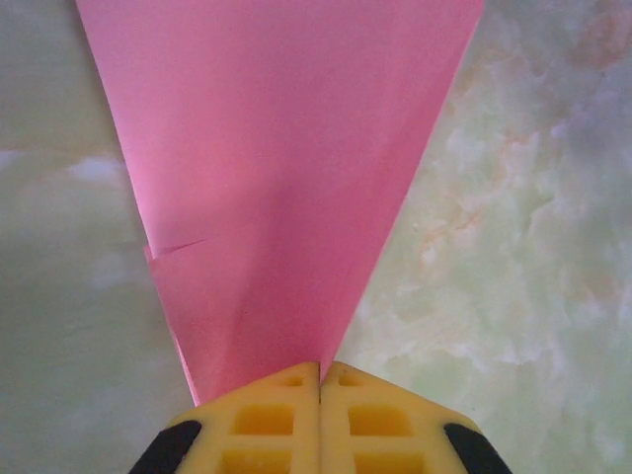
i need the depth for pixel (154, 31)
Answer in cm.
8.5 centimeters
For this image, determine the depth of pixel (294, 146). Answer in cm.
10.2 centimeters
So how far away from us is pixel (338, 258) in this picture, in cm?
10.7 centimeters
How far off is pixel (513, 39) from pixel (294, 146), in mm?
121 millimeters
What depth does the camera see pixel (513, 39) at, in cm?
16.1 centimeters
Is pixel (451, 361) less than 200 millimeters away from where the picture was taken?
yes
